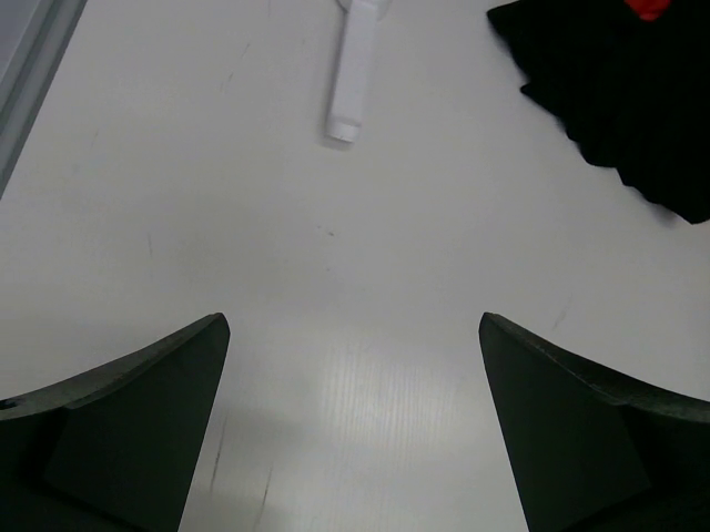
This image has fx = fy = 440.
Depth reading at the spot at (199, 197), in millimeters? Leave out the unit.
370
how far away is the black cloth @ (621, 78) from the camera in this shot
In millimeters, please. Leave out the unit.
442
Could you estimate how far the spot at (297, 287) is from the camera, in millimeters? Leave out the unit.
372
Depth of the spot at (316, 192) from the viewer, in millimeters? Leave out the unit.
395
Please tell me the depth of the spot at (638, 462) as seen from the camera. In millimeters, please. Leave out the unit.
67
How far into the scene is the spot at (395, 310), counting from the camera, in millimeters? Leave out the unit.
386
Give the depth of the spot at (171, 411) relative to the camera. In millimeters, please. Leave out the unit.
107
